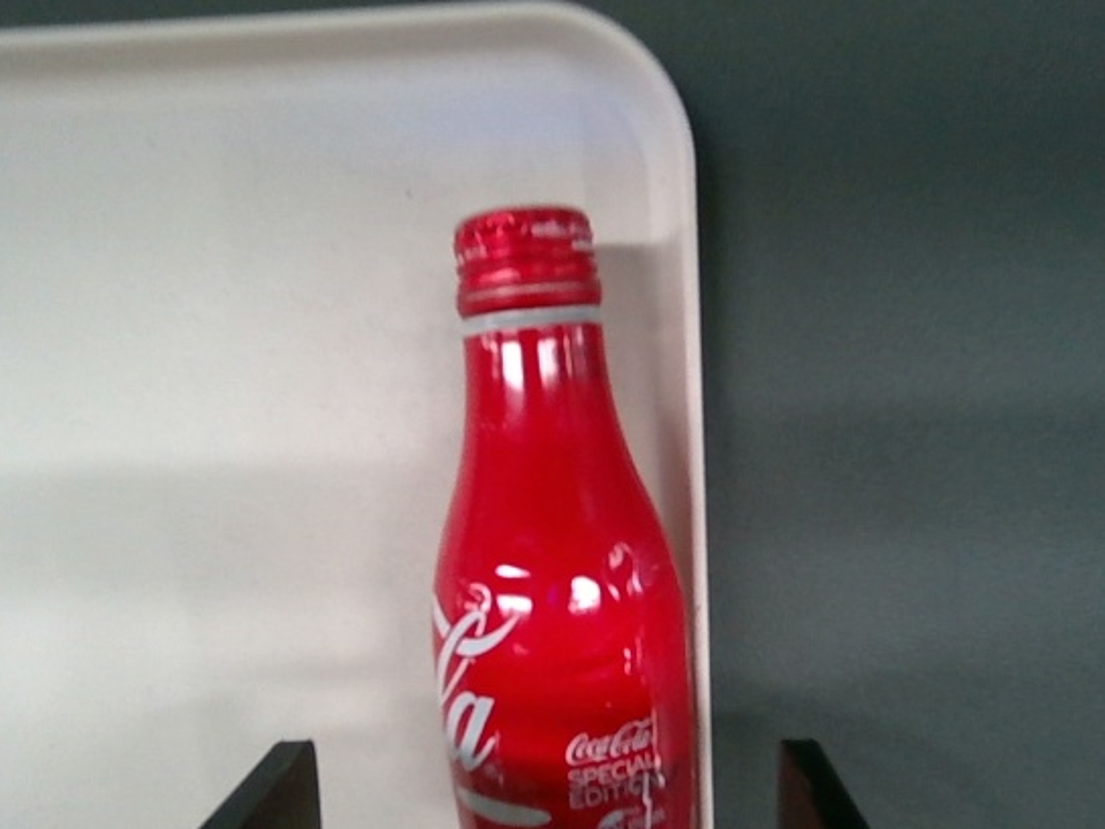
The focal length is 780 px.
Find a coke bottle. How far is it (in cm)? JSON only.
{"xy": [560, 669], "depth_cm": 14.0}
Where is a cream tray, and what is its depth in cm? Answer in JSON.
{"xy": [175, 406], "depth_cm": 18.6}
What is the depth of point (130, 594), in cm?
19.2
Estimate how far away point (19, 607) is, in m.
0.193
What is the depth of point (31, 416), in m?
0.187
